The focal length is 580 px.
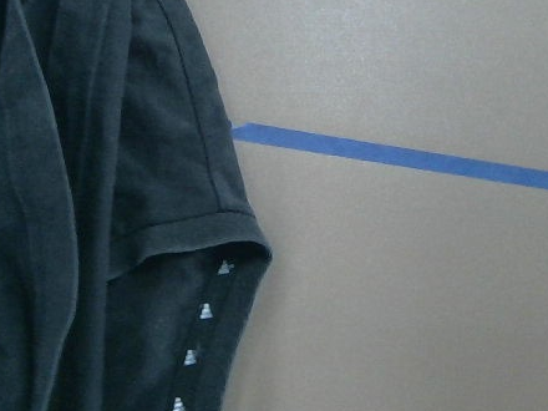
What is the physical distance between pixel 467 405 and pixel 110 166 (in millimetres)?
195

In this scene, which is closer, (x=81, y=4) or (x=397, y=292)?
(x=81, y=4)

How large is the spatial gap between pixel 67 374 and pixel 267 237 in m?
0.103

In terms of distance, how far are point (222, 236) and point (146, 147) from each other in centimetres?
5.5

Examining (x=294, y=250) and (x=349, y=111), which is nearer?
(x=294, y=250)

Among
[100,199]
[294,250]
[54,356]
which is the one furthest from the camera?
[294,250]

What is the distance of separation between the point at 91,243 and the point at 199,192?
53mm

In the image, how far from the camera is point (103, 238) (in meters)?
0.240

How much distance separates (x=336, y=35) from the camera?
299 mm

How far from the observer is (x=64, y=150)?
24.5 centimetres

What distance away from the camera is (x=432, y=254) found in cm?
28.5

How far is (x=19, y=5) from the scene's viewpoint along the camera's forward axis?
245 mm

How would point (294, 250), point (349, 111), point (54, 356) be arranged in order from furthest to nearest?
point (349, 111), point (294, 250), point (54, 356)

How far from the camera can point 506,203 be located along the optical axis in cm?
29.8

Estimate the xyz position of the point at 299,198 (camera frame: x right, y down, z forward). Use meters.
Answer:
(0.012, -0.003, 0.277)

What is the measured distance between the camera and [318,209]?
27.8cm

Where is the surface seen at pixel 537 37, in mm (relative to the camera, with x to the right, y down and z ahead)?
(147, -93, 323)

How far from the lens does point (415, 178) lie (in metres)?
0.291

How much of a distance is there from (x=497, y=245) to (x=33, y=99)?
0.229 m

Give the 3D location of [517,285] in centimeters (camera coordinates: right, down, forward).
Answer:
(11.9, 3.9, 29.0)

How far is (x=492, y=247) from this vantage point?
0.958 feet

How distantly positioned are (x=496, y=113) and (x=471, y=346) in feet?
0.396
